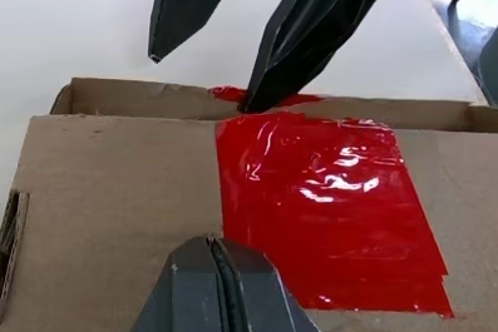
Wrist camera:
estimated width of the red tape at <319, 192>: 4.7 centimetres
